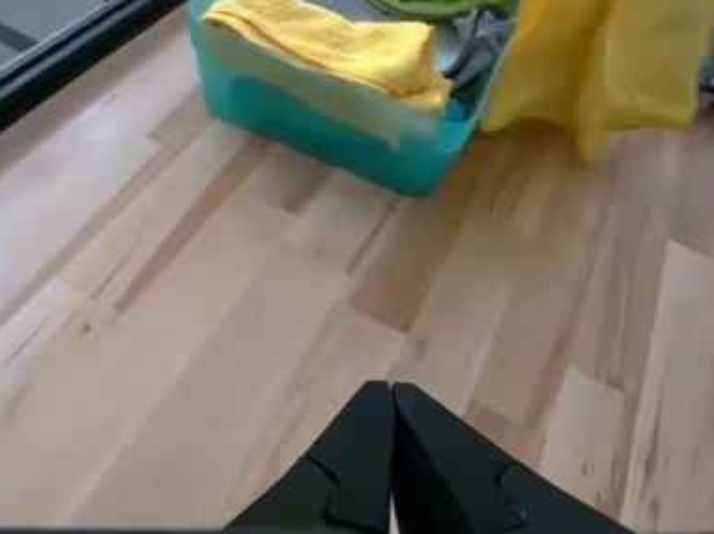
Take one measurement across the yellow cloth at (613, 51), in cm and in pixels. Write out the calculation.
True span: about 12.2 cm
Edge pixels: (518, 27), (697, 74)
Span in the image = sqrt((697 - 518)^2 + (74 - 27)^2) = 185 px
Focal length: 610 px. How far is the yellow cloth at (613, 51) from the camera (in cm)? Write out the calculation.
Distance from the camera = focal length * true span / span in the image = 610 * 12.2 / 185 = 40.2 cm
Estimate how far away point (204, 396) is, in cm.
29.3
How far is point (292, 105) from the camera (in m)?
0.377
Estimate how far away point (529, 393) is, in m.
0.327
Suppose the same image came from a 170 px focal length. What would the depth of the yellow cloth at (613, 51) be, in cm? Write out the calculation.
Distance from the camera = focal length * true span / span in the image = 170 * 12.2 / 185 = 11.2 cm
